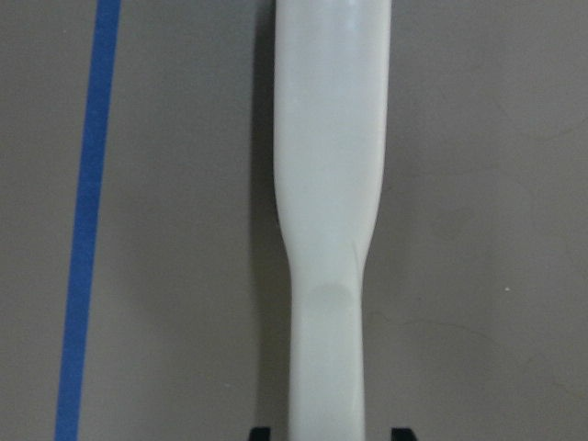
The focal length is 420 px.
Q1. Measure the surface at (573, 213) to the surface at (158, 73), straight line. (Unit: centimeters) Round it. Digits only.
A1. 21

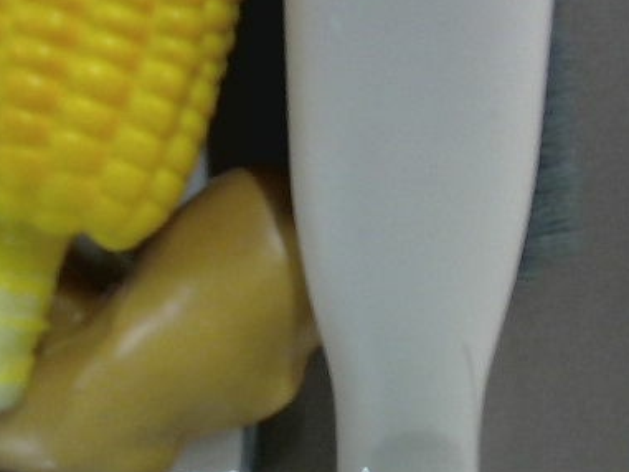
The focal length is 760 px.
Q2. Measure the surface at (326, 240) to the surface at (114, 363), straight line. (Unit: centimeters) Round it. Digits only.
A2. 4

